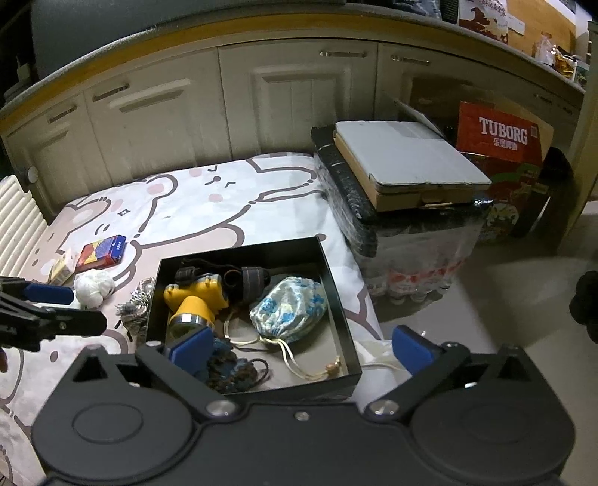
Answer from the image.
(1) Is there a red Tuborg carton in view?
Solution: Yes.
(2) Work out how far the yellow headlamp at <198, 299> is from point <521, 116>.
Solution: 77.0 centimetres.
(3) Estimate the distance from the camera to the black box at <338, 299>.
Solution: 27.0 centimetres.
(4) What distance is the blue-white drawstring pouch from the camera at?
Solution: 30.0 centimetres.
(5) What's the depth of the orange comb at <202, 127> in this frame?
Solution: Not in frame.
